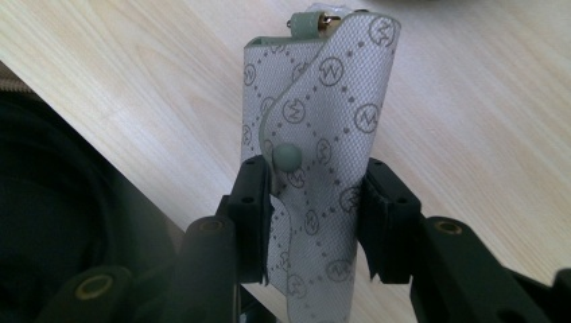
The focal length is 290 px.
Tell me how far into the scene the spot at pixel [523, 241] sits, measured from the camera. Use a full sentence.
The spot at pixel [523, 241] sits 17.7 cm from the camera.
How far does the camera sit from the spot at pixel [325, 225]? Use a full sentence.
The scene depth at the spot at pixel [325, 225] is 8.9 cm.
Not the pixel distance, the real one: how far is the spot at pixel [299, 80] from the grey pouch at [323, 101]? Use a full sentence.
From the spot at pixel [299, 80] to the grey pouch at [323, 101] it is 1.0 cm.
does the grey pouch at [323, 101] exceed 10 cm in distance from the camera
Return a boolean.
False
